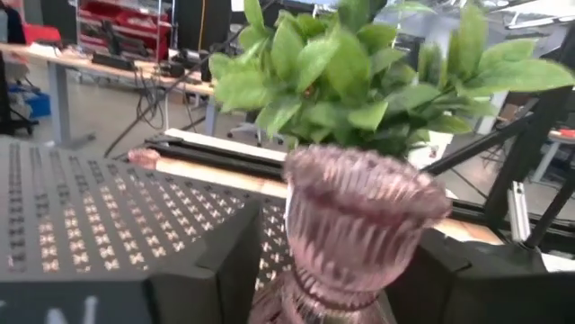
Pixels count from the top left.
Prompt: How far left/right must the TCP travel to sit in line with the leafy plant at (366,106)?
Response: Right by 18 mm

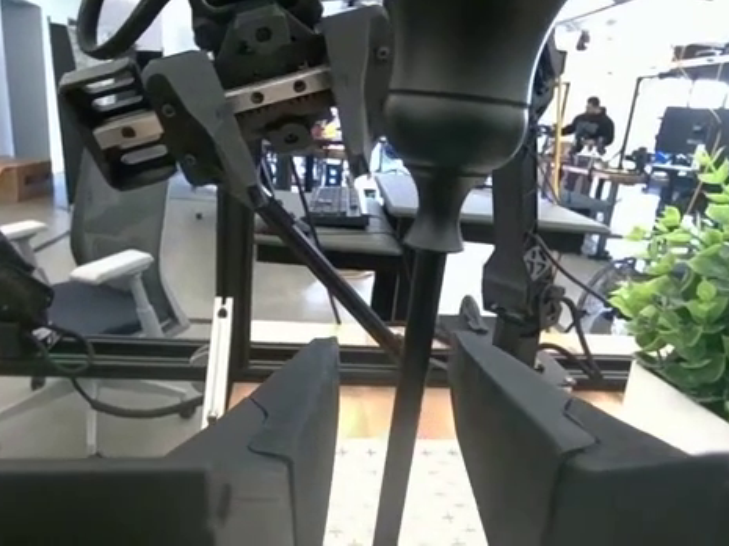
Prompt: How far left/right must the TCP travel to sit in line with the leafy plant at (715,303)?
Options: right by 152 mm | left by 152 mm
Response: right by 152 mm

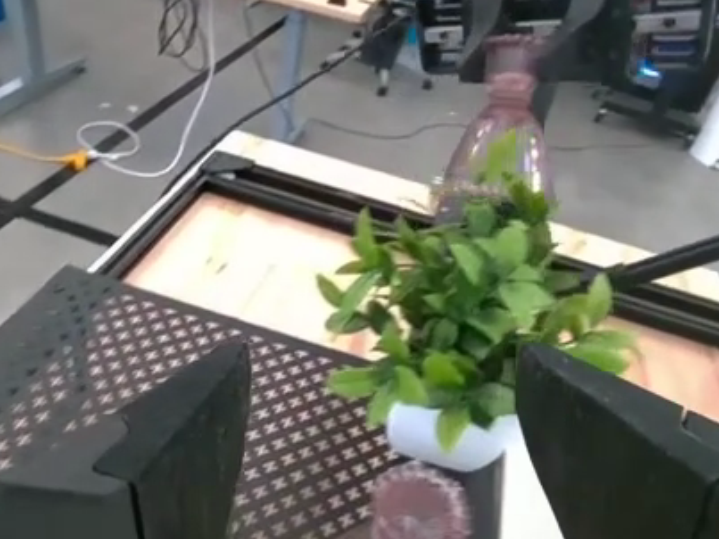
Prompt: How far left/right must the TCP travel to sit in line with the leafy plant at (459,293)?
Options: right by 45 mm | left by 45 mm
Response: right by 45 mm

